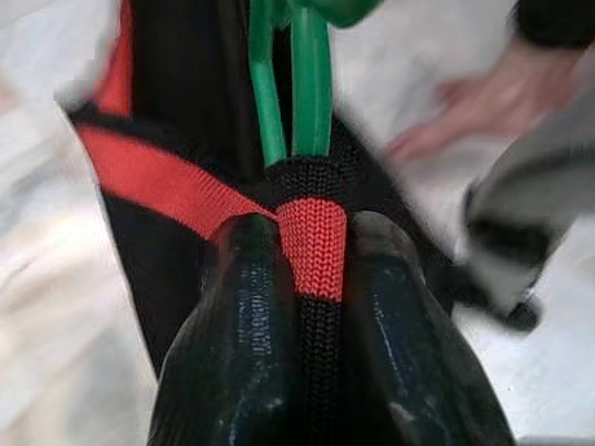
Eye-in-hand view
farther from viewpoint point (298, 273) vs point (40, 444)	point (40, 444)
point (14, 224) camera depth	94 cm
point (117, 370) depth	86 cm
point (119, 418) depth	84 cm
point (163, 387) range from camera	6 cm
